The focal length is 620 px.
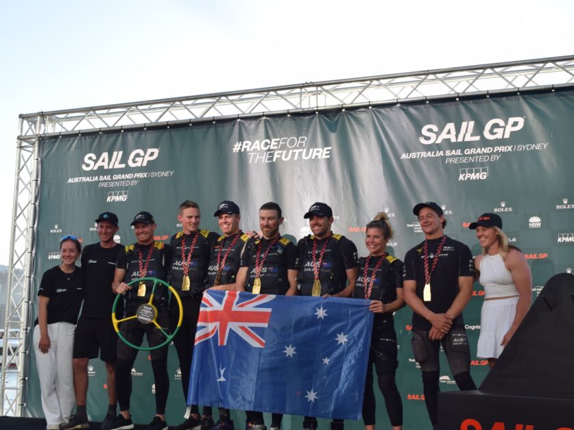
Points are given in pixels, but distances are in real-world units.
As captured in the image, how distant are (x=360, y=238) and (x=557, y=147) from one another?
212 cm

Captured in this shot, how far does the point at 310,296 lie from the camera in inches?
194

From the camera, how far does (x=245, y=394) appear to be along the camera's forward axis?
16.1 feet

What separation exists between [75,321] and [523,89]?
4.92 meters

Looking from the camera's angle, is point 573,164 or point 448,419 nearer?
point 448,419

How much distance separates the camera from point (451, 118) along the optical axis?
6.29 m

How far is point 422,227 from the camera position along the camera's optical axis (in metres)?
4.88

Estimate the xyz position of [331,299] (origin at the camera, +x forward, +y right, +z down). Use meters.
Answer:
(4.85, 0.35, 0.66)

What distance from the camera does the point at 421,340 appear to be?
4.73 m

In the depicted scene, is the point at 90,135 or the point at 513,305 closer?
the point at 513,305

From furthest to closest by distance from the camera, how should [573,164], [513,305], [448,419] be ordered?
[573,164]
[513,305]
[448,419]

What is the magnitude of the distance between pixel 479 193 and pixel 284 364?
2.67 m

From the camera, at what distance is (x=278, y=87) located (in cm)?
683

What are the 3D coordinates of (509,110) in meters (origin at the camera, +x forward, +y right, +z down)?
(6.10, 2.21, -1.04)

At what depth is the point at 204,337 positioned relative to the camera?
5186 mm

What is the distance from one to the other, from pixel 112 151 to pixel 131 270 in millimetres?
2288

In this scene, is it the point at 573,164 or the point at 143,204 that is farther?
the point at 143,204

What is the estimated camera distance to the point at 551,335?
2472mm

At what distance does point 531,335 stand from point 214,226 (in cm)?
486

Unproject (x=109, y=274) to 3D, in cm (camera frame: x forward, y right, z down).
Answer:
(607, -172, 57)

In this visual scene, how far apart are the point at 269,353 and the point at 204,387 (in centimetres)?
64

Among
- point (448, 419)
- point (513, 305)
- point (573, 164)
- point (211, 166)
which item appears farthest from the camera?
point (211, 166)

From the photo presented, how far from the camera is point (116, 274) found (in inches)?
235
